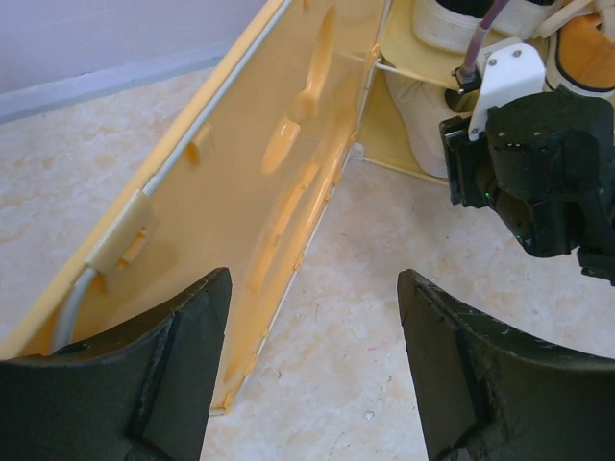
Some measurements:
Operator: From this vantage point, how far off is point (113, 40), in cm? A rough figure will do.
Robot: 53
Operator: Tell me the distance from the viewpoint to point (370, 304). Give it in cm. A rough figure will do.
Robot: 44
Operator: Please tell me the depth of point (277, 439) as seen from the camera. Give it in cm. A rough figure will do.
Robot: 38
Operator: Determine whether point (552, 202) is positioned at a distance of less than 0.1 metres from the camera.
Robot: Nope
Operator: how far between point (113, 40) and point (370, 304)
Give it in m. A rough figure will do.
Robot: 0.51
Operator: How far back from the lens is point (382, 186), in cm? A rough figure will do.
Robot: 50
